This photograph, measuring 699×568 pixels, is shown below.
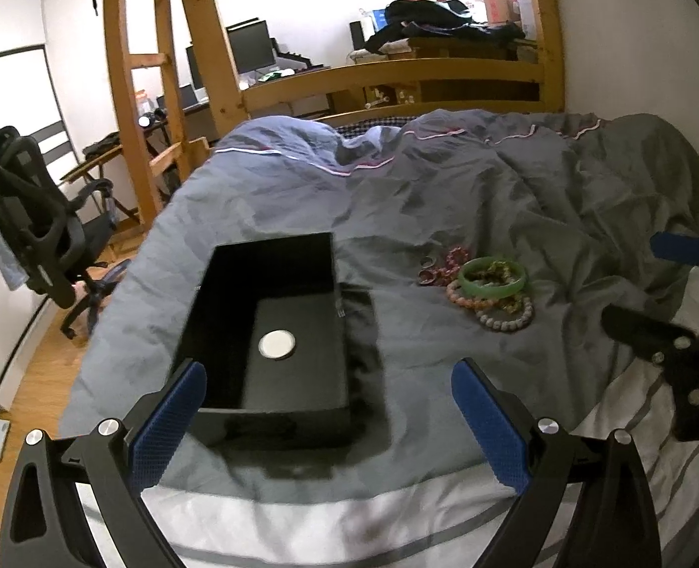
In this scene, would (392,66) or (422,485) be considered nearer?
(422,485)

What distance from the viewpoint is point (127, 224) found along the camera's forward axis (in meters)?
1.895

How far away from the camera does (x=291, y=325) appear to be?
0.935 feet

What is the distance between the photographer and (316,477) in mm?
178

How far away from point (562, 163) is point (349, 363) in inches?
17.04

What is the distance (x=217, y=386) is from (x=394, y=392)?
0.145 metres

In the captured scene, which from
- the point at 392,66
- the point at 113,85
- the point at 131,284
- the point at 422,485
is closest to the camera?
the point at 422,485

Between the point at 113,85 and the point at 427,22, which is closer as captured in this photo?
the point at 113,85

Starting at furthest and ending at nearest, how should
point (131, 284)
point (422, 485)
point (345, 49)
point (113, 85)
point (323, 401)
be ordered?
point (345, 49), point (113, 85), point (131, 284), point (323, 401), point (422, 485)

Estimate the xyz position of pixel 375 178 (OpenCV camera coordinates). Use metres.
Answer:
(0.039, -0.154, 0.431)

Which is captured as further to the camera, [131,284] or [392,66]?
[392,66]

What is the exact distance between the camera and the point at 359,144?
557 millimetres

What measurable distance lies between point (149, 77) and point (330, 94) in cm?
129.5

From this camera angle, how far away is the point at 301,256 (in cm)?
29.1

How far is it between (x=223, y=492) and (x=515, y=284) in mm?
307

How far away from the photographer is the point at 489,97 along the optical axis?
829 mm

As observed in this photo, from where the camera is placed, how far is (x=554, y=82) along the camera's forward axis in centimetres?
73.0

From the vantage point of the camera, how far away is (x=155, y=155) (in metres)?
1.500

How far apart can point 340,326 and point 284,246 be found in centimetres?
11.6

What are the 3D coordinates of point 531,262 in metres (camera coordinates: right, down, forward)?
(0.196, -0.022, 0.289)

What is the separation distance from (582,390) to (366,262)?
0.809 feet

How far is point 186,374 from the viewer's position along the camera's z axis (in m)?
0.093

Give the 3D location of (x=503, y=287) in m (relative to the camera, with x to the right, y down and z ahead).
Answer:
(0.149, 0.004, 0.272)
